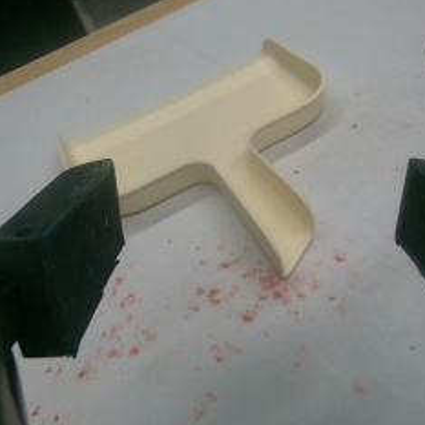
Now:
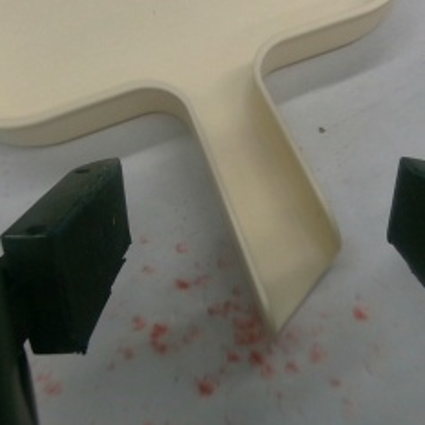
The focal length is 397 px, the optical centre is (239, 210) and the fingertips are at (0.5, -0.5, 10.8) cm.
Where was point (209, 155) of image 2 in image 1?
[231, 188]
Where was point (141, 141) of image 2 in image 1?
[191, 200]
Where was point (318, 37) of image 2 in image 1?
[282, 123]
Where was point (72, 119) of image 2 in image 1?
[149, 190]
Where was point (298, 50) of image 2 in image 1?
[274, 133]
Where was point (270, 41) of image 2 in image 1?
[255, 127]
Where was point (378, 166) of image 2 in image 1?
[336, 182]
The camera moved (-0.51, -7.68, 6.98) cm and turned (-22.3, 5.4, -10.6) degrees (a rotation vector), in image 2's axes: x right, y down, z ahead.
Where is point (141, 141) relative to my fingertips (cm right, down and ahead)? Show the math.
Same point in image 1: (191, 200)
Lens distortion: small
With the camera's turn undone = (191, 200) rotated by (22.3, -5.4, 10.6) degrees = (164, 21)
Shift in y = 21 - 141 = -120 px
Pixels from centre = 21 - 210 = -189 px
Depth = (focal length * move down - pixels from centre * move ahead) / shift = (397 * (-7.68) - (-189) * 6.98) / (-120) = (-3048.96 - (-1319.22)) / (-120) = -1729.74 / (-120) = 14.4 cm
Right of the camera = (x - centre x) * depth / focal length = (141 - 239) * 14.4 / 397 = -3.6 cm
Down from the camera = (y - centre y) * depth / focal length = (141 - 210) * 14.4 / 397 = -2.5 cm
Offset = (right, down, depth) - fingertips = (-3.6, -2.5, 14.4) - (0.5, -0.5, 10.8) = (-4.1, -2.0, 3.6) cm
Would closing now pinch that exact spot? no
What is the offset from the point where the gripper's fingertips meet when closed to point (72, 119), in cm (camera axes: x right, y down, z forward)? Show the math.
Same point in image 1: (149, 190)
Lens distortion: small
With the camera's turn undone = (149, 190) rotated by (22.3, -5.4, 10.6) degrees = (117, -2)
Shift in y = -2 - 119 = -121 px
Pixels from centre = -2 - 210 = -212 px
Depth = (focal length * move down - pixels from centre * move ahead) / shift = (397 * (-7.68) - (-212) * 6.98) / (-121) = (-3048.96 - (-1479.76)) / (-121) = -1569.2 / (-121) = 13.0 cm
Right of the camera = (x - centre x) * depth / focal length = (72 - 239) * 13.0 / 397 = -5.5 cm
Down from the camera = (y - centre y) * depth / focal length = (119 - 210) * 13.0 / 397 = -3.0 cm
Offset = (right, down, depth) - fingertips = (-5.5, -3.0, 13.0) - (0.5, -0.5, 10.8) = (-6.0, -2.5, 2.2) cm
Would closing now pinch that exact spot? no
